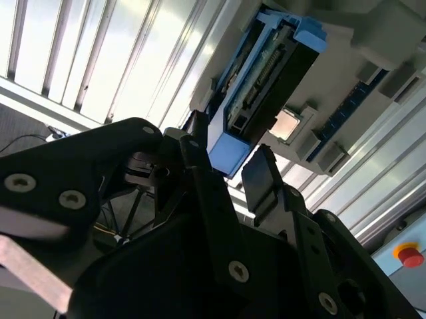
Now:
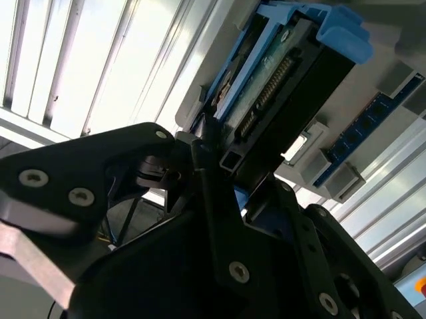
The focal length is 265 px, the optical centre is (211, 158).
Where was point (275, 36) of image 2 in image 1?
[269, 37]
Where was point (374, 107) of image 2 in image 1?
[355, 93]
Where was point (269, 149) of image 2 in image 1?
[266, 112]
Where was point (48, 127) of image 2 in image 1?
[78, 112]
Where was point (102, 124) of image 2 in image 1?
[125, 110]
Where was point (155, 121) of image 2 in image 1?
[170, 107]
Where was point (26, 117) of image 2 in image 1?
[60, 103]
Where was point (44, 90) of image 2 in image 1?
[77, 81]
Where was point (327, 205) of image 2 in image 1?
[318, 181]
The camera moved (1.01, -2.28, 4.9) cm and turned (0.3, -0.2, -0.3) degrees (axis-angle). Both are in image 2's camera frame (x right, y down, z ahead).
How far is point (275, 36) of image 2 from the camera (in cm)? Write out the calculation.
Same point in image 1: (269, 37)
Lens distortion: small
Without the rotation = (269, 37) rotated by (-0.3, 0.2, 0.3) degrees = (270, 39)
Shift in x = 270 - 275 = -5 px, too small to triangulate
Depth ≈ 12.3 cm
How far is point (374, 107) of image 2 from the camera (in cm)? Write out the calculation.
Same point in image 1: (355, 93)
Lens distortion: small
Without the rotation = (355, 93) rotated by (-0.3, 0.2, 0.3) degrees = (356, 95)
Shift in x = 356 - 374 = -18 px
Pixels from centre = 356 - 211 = 145 px
Depth = (focal length · move right - pixels from centre · move ahead) / shift = (265 · 1.01 - 145 · 4.9) / (-18) = (267.65 - 710.5) / (-18) = -442.85 / (-18) = 24.6 cm
